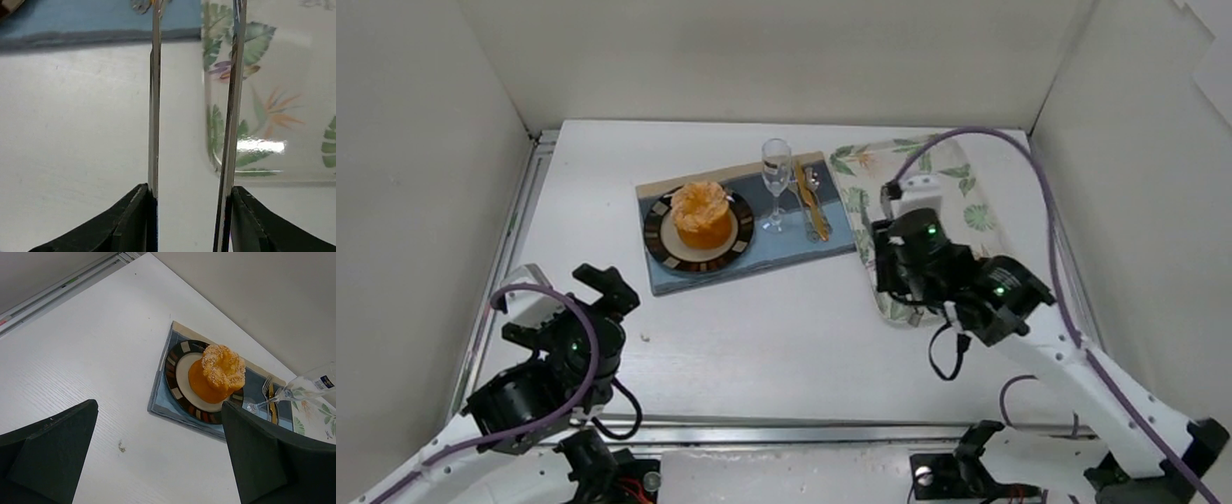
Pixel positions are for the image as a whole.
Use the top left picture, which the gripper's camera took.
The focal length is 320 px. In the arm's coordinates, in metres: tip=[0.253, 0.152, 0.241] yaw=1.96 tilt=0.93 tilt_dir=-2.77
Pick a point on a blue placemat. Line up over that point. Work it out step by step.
Blue placemat: at (53, 22)
Spot straight below the gripper: (188, 179)
Offset right in the picture ≈ -0.166 m
Offset up in the picture ≈ 0.193 m
Picture right, in the arm's axes = (cos(yaw), sin(yaw)) = (cos(1.96), sin(1.96)) = (-0.379, 0.925)
Picture up, in the arm's axes = (-sin(yaw), cos(yaw)) = (-0.925, -0.379)
Move = offset right × picture right + offset up × picture up = -0.166 × (-0.379, 0.925) + 0.193 × (-0.925, -0.379) = (-0.116, -0.227) m
New position = tip + move = (0.253, 0.152) + (-0.116, -0.227) = (0.137, -0.075) m
Distance to move = √((-0.116)² + (-0.227)²) = 0.255 m
Lined up already (within 0.02 m)? 0.255 ≥ 0.02, so no
